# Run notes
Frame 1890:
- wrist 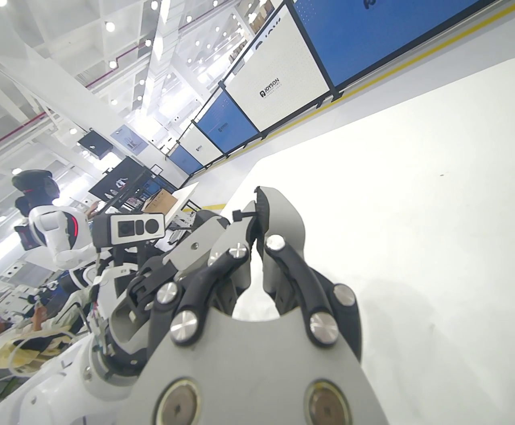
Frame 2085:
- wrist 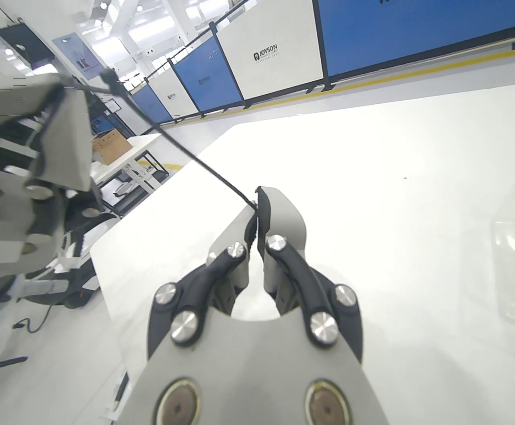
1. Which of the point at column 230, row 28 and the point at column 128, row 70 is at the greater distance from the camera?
point at column 128, row 70
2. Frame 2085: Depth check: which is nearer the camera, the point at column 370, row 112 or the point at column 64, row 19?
point at column 370, row 112
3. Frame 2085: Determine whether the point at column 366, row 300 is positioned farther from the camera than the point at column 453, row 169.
No
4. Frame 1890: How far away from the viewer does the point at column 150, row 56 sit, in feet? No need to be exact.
14
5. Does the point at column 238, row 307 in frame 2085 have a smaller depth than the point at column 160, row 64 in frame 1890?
Yes
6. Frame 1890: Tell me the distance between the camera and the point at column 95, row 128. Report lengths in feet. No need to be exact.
11
